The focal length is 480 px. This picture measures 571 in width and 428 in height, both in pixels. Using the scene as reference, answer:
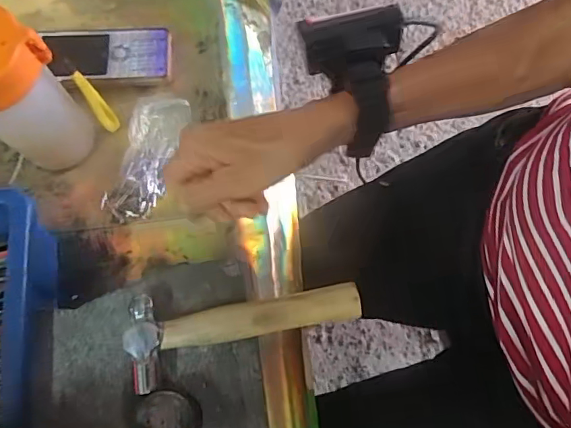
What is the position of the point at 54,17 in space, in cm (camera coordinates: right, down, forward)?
(-21.8, -18.8, 48.6)

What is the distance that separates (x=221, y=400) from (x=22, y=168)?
0.270m

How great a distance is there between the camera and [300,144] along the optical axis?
0.991 ft

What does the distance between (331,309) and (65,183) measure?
265 mm

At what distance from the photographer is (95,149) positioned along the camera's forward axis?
0.439m

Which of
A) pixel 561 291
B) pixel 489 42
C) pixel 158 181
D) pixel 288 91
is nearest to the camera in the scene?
pixel 561 291

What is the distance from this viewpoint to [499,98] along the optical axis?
31.9 centimetres

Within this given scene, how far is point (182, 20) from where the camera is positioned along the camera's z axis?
47.8 centimetres

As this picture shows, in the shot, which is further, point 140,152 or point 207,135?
point 140,152

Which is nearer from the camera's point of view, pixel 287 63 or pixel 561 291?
pixel 561 291

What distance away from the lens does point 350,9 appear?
3.753 ft

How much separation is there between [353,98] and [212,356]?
19.1 centimetres

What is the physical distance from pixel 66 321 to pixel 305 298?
16.1 centimetres

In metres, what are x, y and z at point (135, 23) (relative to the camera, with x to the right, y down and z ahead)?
(-0.142, -0.182, 0.480)

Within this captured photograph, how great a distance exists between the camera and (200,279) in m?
0.337

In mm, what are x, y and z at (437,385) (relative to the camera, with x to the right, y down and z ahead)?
(143, 160, 431)

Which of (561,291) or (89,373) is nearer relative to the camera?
(561,291)

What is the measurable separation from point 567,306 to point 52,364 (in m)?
0.325

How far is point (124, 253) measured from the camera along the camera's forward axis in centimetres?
40.7

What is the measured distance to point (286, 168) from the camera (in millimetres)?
309

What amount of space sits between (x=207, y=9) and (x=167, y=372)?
346 millimetres

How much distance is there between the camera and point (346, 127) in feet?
0.994

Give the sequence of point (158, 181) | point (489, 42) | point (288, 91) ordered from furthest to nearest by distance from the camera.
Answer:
point (288, 91), point (158, 181), point (489, 42)
